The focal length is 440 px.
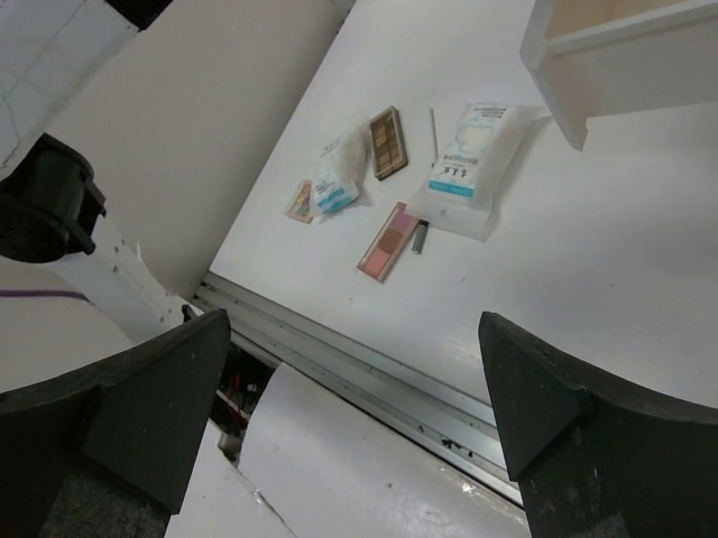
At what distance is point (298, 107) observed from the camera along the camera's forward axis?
0.919 metres

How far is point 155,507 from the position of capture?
0.100 m

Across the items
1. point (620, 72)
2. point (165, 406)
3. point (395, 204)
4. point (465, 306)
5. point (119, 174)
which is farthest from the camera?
point (119, 174)

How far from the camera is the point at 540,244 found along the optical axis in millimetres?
439

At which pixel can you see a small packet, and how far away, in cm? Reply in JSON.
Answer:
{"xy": [334, 185], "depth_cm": 63.5}

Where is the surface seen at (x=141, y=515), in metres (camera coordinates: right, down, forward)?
(-0.049, 0.054, 0.095)

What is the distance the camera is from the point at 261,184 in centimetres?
87.4

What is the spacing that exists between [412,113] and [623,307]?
42.3 centimetres

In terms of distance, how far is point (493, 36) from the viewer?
621 millimetres

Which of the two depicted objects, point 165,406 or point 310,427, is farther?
point 310,427

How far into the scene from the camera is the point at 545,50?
0.771 ft

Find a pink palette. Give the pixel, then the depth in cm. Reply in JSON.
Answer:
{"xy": [387, 241], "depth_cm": 57.0}

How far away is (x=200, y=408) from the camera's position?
12.6 cm

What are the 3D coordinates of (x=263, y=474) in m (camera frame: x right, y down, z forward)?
(-0.129, 0.255, 0.534)

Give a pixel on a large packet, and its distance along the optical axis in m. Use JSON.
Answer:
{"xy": [469, 157], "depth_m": 0.494}

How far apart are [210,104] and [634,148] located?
74.6cm

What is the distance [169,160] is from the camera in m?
0.825

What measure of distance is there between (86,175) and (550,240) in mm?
439

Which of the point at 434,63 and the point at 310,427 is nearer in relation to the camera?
the point at 310,427

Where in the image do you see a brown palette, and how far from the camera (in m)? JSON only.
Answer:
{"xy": [388, 142], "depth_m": 0.659}

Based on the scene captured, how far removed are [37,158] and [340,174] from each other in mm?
367
